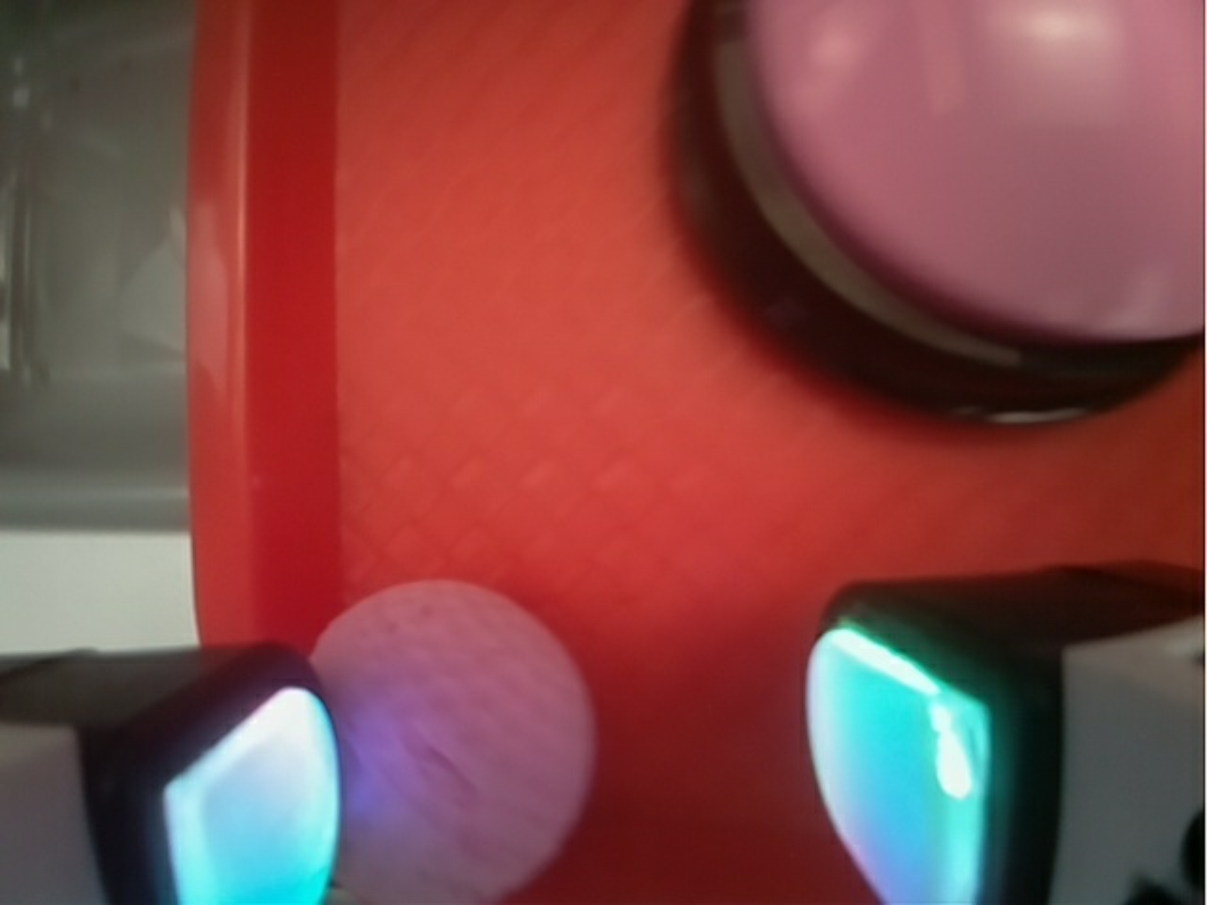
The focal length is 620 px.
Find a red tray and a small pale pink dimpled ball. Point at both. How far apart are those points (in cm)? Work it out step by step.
Red tray: at (476, 368), depth ≈ 10.2 cm
Small pale pink dimpled ball: at (459, 702), depth ≈ 8.3 cm
Difference across the image ≈ 4.8 cm
Depth difference = 10.2 - 8.3 = 1.9 cm
Distance = sqrt(difference across the image^2 + depth difference^2) = sqrt(4.8^2 + 1.9^2) = 5.2 cm
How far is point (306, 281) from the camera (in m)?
0.101
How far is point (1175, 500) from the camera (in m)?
0.085
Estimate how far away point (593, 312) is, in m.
0.099
